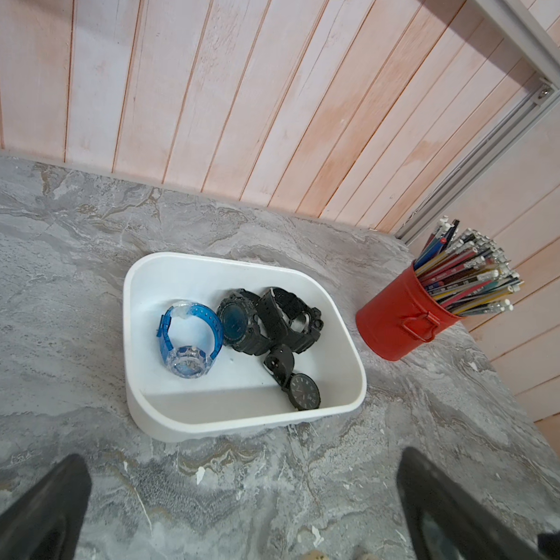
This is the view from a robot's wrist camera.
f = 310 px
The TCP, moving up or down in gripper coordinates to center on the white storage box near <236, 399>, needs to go 150 millimeters down.
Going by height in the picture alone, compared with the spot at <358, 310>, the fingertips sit lower.
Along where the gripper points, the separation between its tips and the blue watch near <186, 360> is 164 millimeters.
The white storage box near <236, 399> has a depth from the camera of 315 millimeters.
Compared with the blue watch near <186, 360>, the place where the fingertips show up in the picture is lower.
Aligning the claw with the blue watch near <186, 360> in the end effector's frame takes 51 millimeters to the left and 98 millimeters down.
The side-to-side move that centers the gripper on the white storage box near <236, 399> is 6 millimeters to the left.
